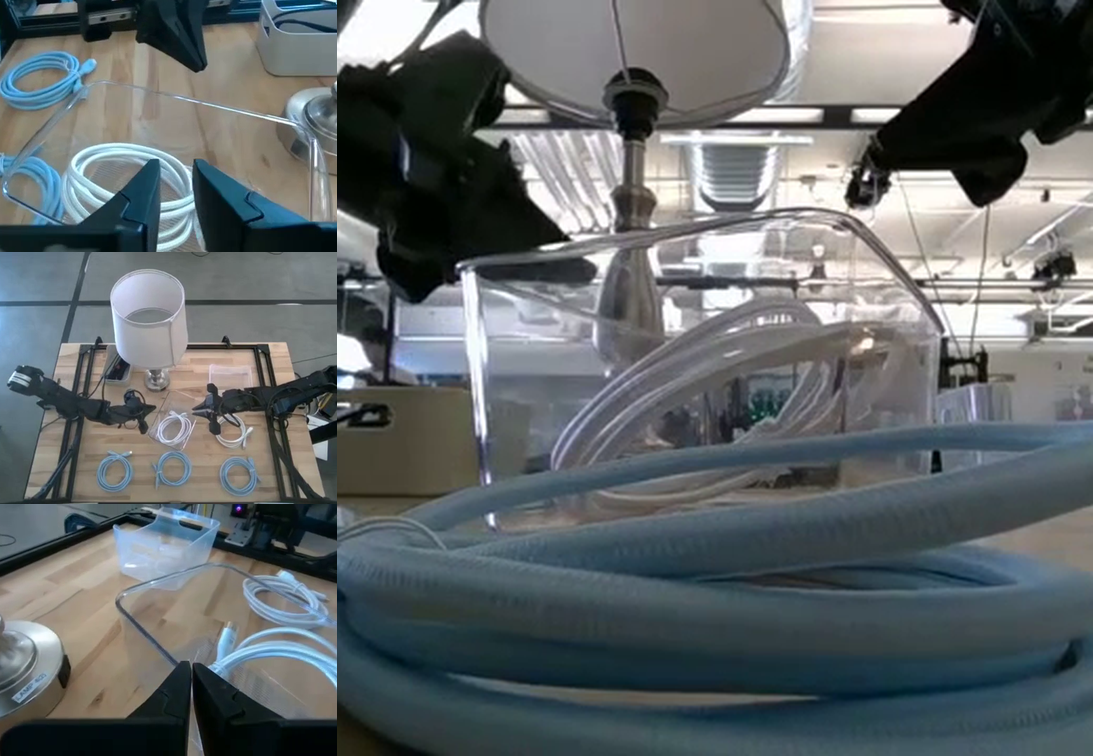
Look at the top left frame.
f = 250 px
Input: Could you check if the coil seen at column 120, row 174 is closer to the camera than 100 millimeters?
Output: No.
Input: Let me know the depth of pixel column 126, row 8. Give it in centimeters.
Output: 24.8 centimeters.
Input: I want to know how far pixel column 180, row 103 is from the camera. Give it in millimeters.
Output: 403 millimeters.
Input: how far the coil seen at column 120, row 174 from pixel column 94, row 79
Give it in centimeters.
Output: 20.7 centimeters.
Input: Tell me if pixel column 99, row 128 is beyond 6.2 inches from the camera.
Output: Yes.
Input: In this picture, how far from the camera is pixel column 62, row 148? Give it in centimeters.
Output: 34.6 centimeters.
